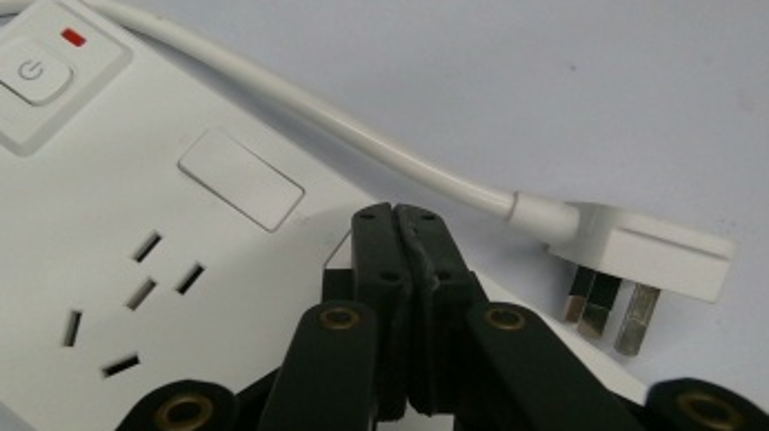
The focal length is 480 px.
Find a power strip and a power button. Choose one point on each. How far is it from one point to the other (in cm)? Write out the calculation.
Power strip: pixel (118, 229), depth ≈ 11.2 cm
Power button: pixel (32, 72), depth ≈ 11.8 cm
Gap across the image ≈ 4.6 cm
Depth gap = 11.8 − 11.2 = 0.6 cm
Distance = √(gap across the image² + depth gap²) = √(4.6² + 0.6²) = 4.6 cm
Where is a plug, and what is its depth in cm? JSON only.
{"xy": [630, 247], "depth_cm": 11.5}
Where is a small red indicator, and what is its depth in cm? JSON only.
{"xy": [70, 34], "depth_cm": 12.3}
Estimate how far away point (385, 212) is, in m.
0.10
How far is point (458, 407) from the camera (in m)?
0.08
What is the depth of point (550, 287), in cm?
14.5
